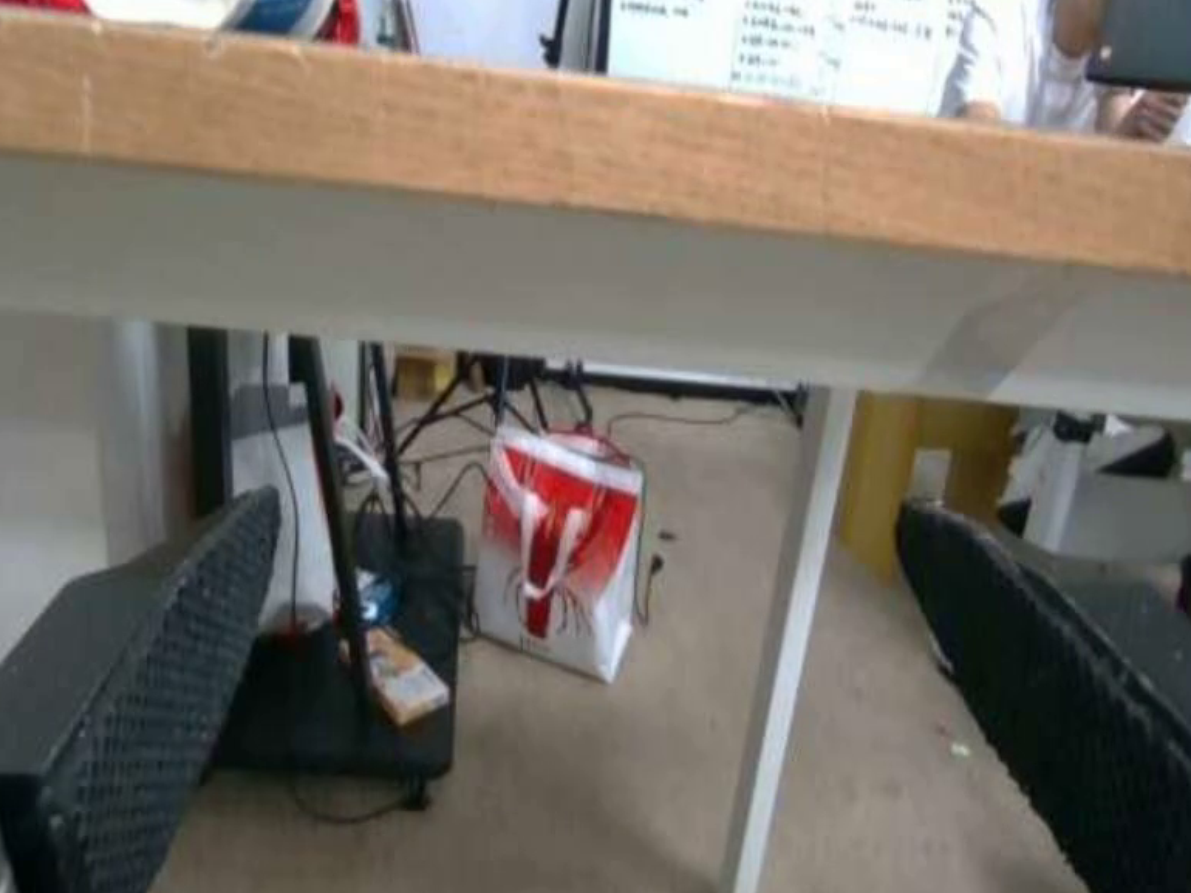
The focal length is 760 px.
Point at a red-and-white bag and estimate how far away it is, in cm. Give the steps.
Location: (562, 520)
Edge pixels: (481, 544), (634, 562)
Apparent size = sqrt((634 - 481)**2 + (562 - 544)**2) = 154 px
True size ~ 28.5 cm
Depth = focal length * true size / apparent size = 760 * 28.5 / 154 = 140.6 cm
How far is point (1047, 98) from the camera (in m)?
1.615
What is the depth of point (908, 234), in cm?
16.0
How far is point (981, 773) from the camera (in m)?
1.264
